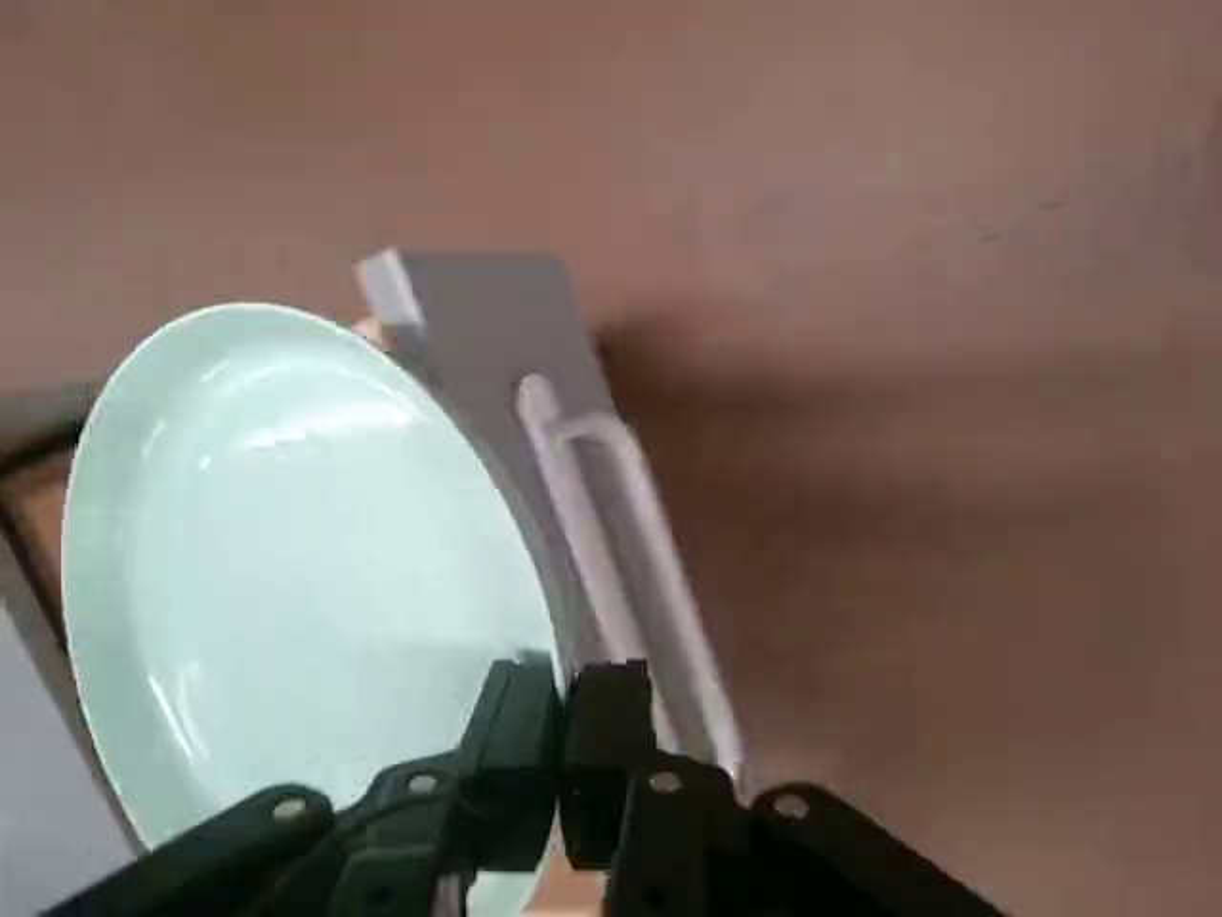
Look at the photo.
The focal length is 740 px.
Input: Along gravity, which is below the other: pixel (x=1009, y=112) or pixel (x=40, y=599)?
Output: It's pixel (x=1009, y=112).
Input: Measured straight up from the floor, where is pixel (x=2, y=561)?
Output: Its height is 315 mm.
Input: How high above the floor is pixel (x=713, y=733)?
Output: It's 253 mm up.
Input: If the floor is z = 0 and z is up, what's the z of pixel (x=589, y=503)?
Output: It's 254 mm up.
